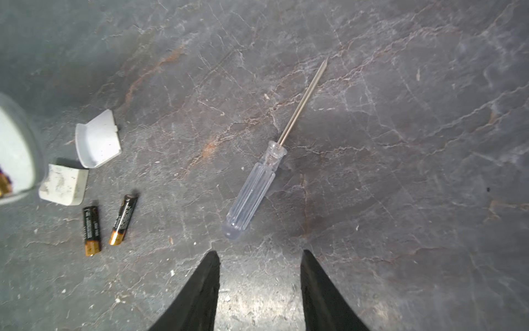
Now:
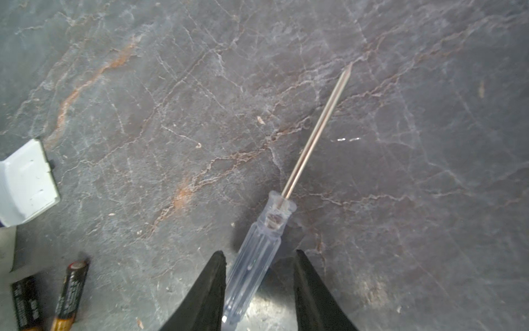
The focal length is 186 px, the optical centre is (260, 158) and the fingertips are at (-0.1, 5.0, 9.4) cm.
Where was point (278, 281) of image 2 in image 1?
[272, 208]
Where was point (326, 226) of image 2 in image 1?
[308, 168]
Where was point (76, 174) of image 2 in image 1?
[135, 134]
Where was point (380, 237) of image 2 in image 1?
[345, 176]
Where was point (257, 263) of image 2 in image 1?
[258, 191]
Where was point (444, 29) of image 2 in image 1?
[394, 36]
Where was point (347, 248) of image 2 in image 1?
[322, 184]
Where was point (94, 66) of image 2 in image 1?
[154, 61]
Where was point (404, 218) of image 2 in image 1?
[363, 162]
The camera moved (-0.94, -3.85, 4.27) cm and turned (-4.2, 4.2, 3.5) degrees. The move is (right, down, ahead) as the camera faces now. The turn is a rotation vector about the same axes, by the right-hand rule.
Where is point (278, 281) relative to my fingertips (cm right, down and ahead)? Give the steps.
Match in image 1: (272, 208)
Lens distortion: small
With the camera's turn undone = (272, 208) rotated by (4.2, -4.2, -3.5) degrees = (261, 193)
Shift in y = 193 - 281 = -88 px
Pixels from centre = 193 - 158 = 35 px
Depth = (focal length · move down - pixels from centre · move ahead) / shift = (186 · (-3.85) - 35 · 4.27) / (-88) = (-716.1 - 149.45) / (-88) = -865.55 / (-88) = 9.8 cm
Right of the camera ≈ 1.0 cm
Down from the camera ≈ 6.1 cm
Offset = (right, down, depth) - fingertips = (1.0, 6.1, 9.8) - (-0.1, 5.0, 9.4) = (1.1, 1.1, 0.4) cm
Would the fingertips close on that exact spot? maybe
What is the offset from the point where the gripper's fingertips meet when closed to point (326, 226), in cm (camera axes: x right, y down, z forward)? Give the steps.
Match in image 1: (308, 168)
Lens distortion: small
With the camera's turn undone = (308, 168) rotated by (4.2, -4.2, -3.5) degrees = (294, 152)
Shift in y = 152 - 226 = -74 px
Pixels from centre = 152 - 158 = -6 px
Depth = (focal length · move down - pixels from centre · move ahead) / shift = (186 · (-3.85) - (-6) · 4.27) / (-74) = (-716.1 - (-25.62)) / (-74) = -690.48 / (-74) = 9.3 cm
Right of the camera ≈ 3.3 cm
Down from the camera ≈ 3.2 cm
Offset = (right, down, depth) - fingertips = (3.3, 3.2, 9.3) - (-0.1, 5.0, 9.4) = (3.4, -1.8, -0.1) cm
Would the fingertips close on that exact spot? maybe
